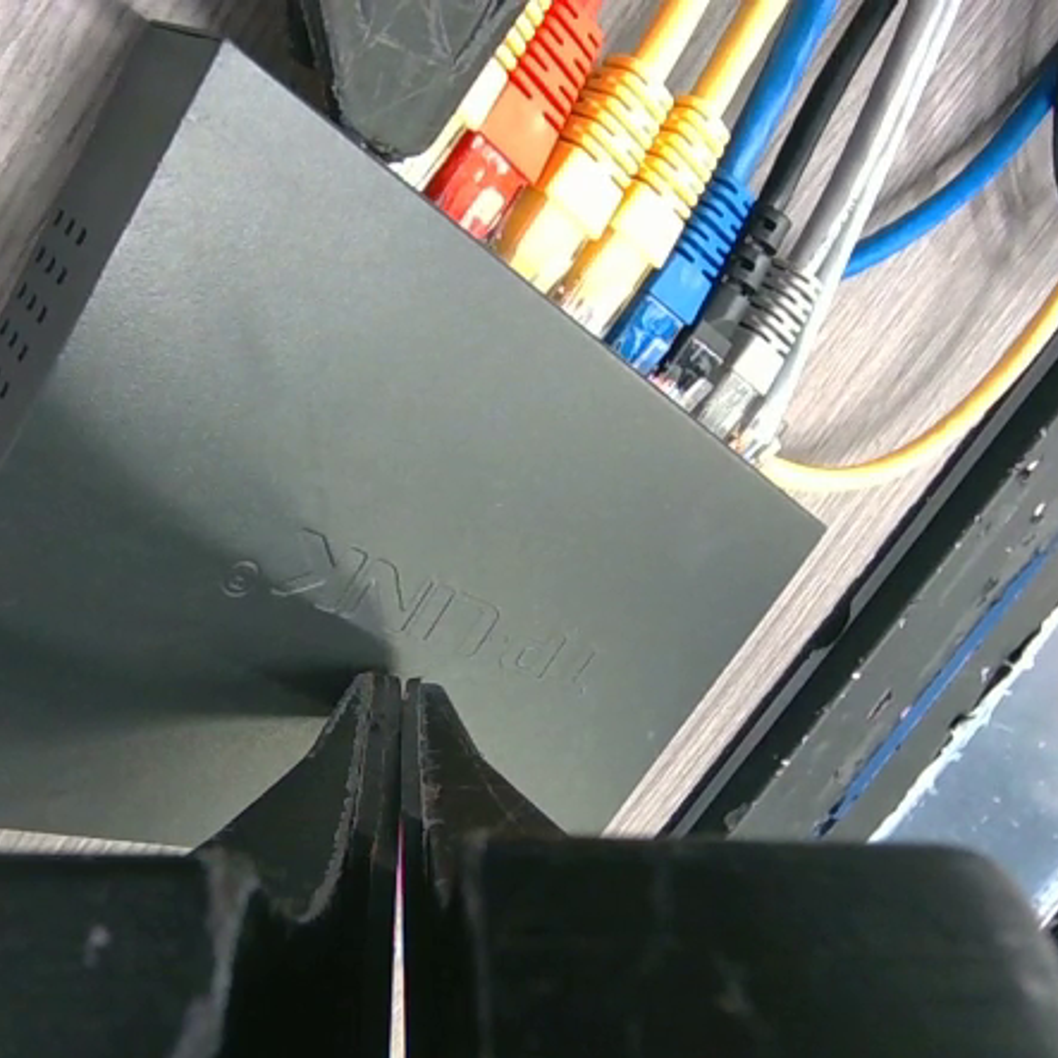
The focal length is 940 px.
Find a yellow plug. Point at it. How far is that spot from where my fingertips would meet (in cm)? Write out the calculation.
Where the fingertips would meet: at (391, 693), depth ≈ 14.9 cm
Yellow plug: at (567, 208), depth ≈ 13.1 cm
Forward = object depth − fingertip depth = 13.1 − 14.9 = -1.8 cm
Right of the fingertips ≈ 2.5 cm
Down from the fingertips ≈ -7.0 cm
Total distance = √(forward² + right² + down²) = √((-1.8)² + 2.5² + (-7.0)²) = 7.6 cm
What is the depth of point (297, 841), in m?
0.081
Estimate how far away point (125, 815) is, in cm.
13.4
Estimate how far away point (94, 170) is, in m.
0.108
